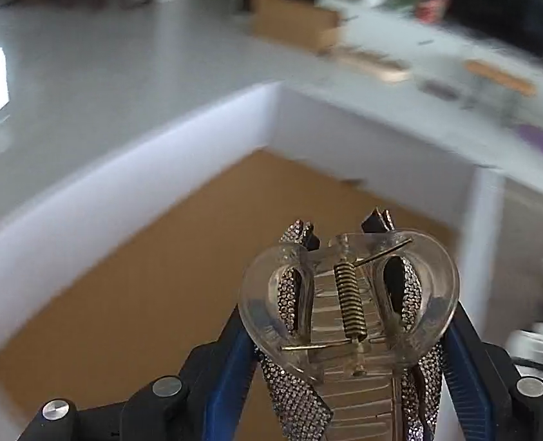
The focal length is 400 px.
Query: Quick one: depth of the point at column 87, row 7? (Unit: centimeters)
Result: 339cm.
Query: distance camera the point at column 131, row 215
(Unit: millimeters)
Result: Its depth is about 423mm.
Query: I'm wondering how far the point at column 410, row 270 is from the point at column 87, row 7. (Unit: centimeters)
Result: About 444cm.
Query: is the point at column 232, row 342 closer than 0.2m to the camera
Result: yes
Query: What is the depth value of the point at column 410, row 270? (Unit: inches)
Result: Somewhere near 4in.
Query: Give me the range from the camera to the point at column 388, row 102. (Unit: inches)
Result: Roughly 89in.
